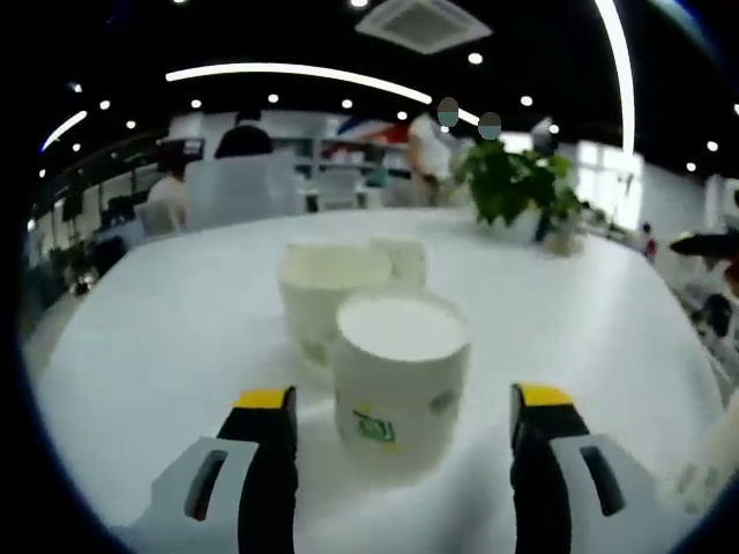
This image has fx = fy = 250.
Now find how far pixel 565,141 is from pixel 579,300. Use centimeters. approx. 603.7 cm
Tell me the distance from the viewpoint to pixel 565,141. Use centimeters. approx. 389.1 cm
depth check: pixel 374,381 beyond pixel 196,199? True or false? false
